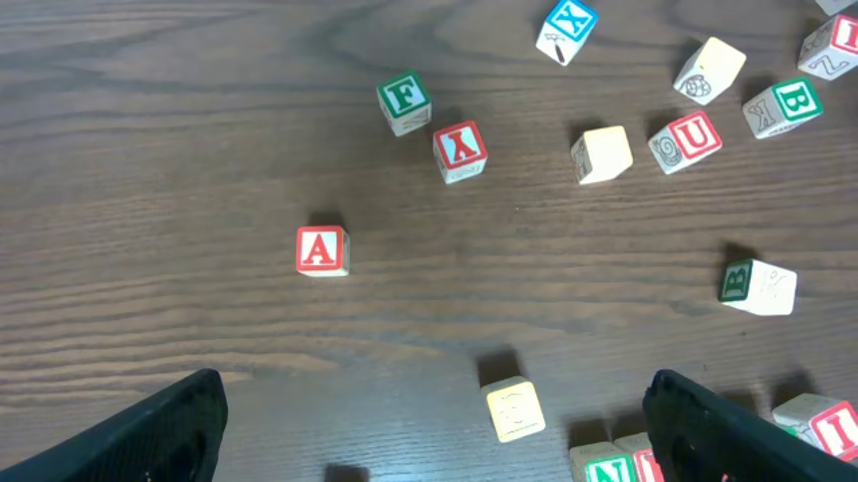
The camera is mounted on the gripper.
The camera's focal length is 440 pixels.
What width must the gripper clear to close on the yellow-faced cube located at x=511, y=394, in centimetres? 3.1 cm
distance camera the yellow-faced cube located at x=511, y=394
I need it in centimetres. 27.2 cm
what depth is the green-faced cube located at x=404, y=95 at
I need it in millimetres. 308 mm
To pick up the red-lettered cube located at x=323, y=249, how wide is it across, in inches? 1.3 in
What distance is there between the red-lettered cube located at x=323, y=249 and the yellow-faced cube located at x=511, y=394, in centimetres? 15.2 cm
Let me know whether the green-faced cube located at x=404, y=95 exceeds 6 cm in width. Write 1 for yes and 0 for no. 0
